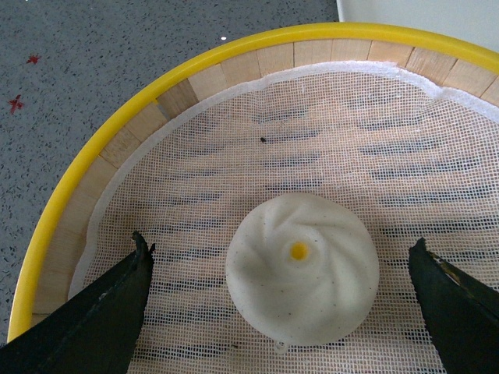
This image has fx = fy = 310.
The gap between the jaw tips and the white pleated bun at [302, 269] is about 10mm.
